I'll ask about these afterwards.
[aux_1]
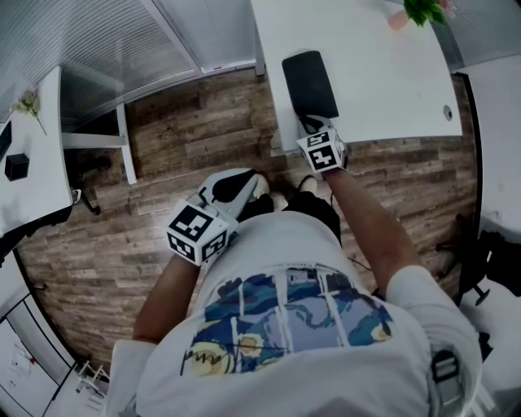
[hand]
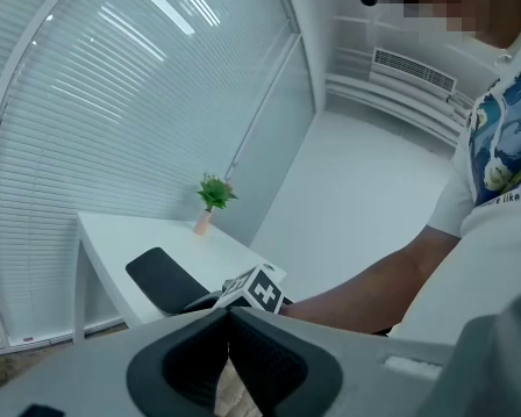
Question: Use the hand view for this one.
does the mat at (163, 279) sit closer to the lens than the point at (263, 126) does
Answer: yes

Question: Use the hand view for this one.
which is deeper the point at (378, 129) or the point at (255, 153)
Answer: point at (378, 129)

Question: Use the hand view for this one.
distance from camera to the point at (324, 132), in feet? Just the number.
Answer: 7.5

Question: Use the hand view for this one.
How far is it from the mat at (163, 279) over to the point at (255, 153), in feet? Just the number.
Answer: 3.9

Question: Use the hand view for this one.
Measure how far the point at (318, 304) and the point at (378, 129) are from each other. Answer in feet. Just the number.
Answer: 9.2

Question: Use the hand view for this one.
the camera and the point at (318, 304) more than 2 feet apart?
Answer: no

